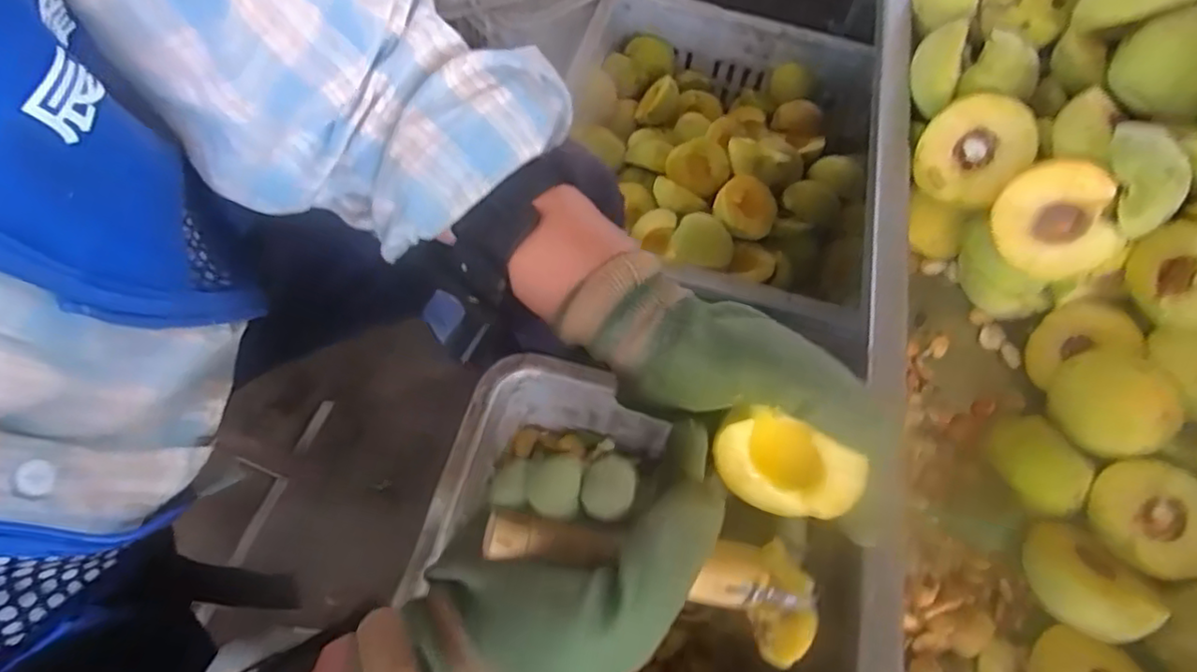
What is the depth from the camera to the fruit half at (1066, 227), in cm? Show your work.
Edges: (991, 238), (1125, 239)
Real span across the line of sight ≈ 7.3 cm
Span in pixels = √((1125 - 991)² + (239 - 238)²) = 134 px
Focal length ≈ 640 px
Depth = focal length × real span / span in pixels = 640 × 7.3 / 134 = 34.9 cm
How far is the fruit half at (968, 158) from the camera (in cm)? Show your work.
Edges: (914, 150), (1038, 150)
Real span across the line of sight ≈ 7.5 cm
Span in pixels = 1038 - 914 = 124 px
Depth = focal length × real span / span in pixels = 640 × 7.5 / 124 = 38.7 cm
